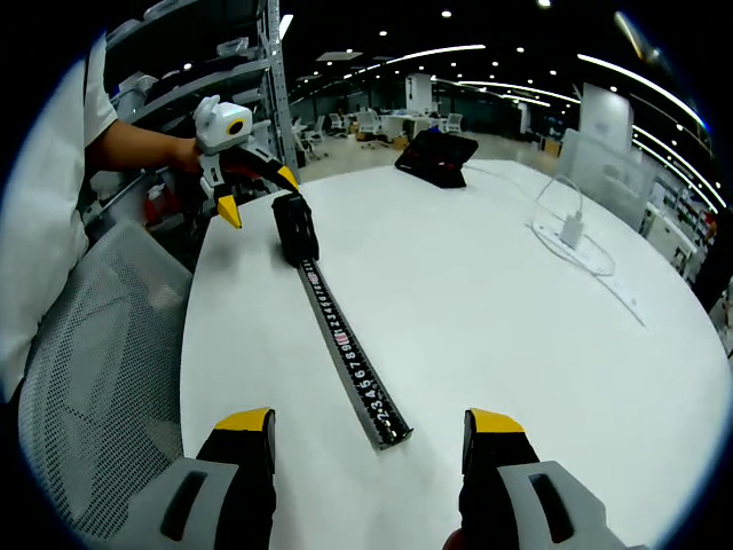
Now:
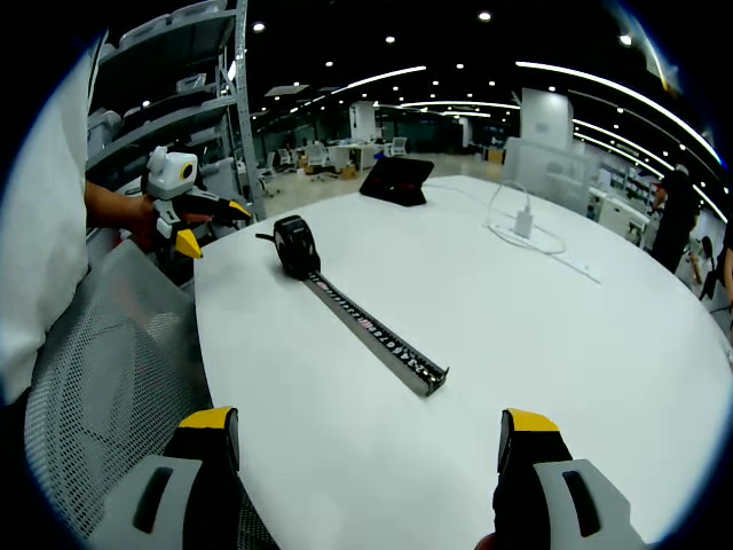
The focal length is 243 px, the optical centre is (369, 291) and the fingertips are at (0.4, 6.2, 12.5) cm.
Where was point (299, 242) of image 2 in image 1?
[293, 225]
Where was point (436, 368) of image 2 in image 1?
[402, 422]
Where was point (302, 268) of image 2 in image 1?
[298, 254]
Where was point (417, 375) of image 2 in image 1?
[376, 424]
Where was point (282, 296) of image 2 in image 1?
[272, 283]
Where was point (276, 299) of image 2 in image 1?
[266, 286]
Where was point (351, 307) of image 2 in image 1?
[333, 312]
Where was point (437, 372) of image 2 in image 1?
[401, 426]
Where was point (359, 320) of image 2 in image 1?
[335, 332]
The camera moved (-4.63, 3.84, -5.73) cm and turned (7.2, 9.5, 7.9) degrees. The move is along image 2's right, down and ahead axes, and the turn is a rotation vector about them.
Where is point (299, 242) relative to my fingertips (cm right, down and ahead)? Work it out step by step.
Match in image 1: (293, 225)
Lens distortion: small
Without the rotation = (293, 225) rotated by (-7.2, -9.5, -7.9) degrees = (242, 268)
Disparity in x = 242 - 299 = -57 px
Pixels from centre = 242 - 369 = -127 px
Depth = (focal length * move right - pixels from centre * move ahead) / disparity = (243 * (-4.63) - (-127) * (-5.73)) / (-57) = (-1125.09 - 727.71) / (-57) = -1852.8 / (-57) = 32.5 cm
Right of the camera ≈ -9.8 cm
Down from the camera ≈ -6.8 cm
From the fingertips = (right, down, depth) - fingertips = (-9.8, -6.8, 32.5) - (0.4, 6.2, 12.5) = (-10.2, -13.0, 20.0) cm
Between the fingers? no
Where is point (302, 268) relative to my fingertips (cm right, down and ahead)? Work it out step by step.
Match in image 1: (298, 254)
Lens distortion: small
Without the rotation = (298, 254) rotated by (-7.2, -9.5, -7.9) degrees = (250, 297)
Disparity in x = 250 - 302 = -52 px
Pixels from centre = 250 - 369 = -119 px
Depth = (focal length * move right - pixels from centre * move ahead) / disparity = (243 * (-4.63) - (-119) * (-5.73)) / (-52) = (-1125.09 - 681.87) / (-52) = -1806.96 / (-52) = 34.7 cm
Right of the camera ≈ -9.8 cm
Down from the camera ≈ -3.3 cm
From the fingertips = (right, down, depth) - fingertips = (-9.8, -3.3, 34.7) - (0.4, 6.2, 12.5) = (-10.2, -9.5, 22.2) cm
Between the fingers? no
